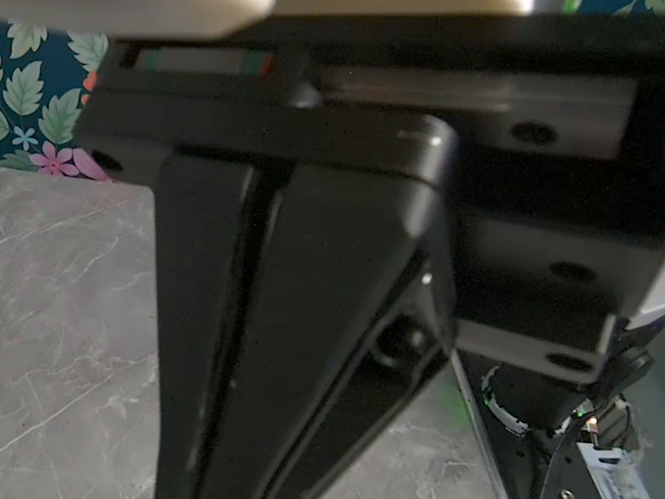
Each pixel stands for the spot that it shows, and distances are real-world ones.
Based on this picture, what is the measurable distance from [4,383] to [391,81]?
0.448 m

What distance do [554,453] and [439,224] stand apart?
0.501m

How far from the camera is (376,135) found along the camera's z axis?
9.4cm

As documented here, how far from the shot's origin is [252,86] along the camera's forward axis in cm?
10.3

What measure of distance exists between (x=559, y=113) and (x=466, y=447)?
49.7 centimetres

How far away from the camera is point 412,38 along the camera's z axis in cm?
9.8

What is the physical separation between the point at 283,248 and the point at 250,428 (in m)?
0.027

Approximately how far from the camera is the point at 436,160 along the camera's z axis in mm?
92

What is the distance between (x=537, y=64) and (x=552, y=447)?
51.1 centimetres

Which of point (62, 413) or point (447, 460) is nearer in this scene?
point (62, 413)

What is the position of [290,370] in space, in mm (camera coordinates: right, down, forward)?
(-7, 18, 92)

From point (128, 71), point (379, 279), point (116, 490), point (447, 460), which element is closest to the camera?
point (379, 279)

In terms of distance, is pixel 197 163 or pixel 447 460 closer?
pixel 197 163

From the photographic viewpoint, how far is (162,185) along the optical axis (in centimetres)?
10.4

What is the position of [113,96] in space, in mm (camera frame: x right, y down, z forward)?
(-43, -29, 112)

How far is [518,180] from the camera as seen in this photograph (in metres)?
0.108

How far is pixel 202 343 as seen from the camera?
9.7 centimetres

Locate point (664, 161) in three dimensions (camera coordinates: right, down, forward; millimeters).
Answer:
(42, -11, 99)

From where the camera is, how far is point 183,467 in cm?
9.5

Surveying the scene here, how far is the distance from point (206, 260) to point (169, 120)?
27 mm

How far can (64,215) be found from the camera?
598mm

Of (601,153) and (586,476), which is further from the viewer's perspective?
(586,476)

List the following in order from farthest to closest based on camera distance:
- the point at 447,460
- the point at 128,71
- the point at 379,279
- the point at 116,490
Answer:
1. the point at 447,460
2. the point at 116,490
3. the point at 128,71
4. the point at 379,279
